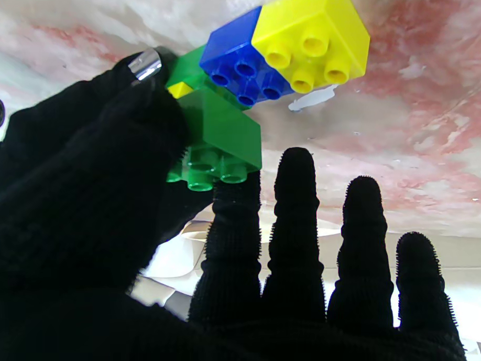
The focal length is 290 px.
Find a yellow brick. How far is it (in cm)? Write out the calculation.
Location: (310, 40)
Edges: (267, 62), (360, 18)
Apparent size = √((360 - 267)² + (62 - 18)²) = 103 px
True size ≈ 3.8 cm
Distance = focal length × true size / apparent size = 290 × 3.8 / 103 = 10.7 cm
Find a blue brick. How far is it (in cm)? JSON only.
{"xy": [238, 70], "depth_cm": 12.2}
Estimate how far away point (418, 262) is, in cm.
12.7
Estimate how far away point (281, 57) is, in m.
0.110
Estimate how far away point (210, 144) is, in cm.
9.6
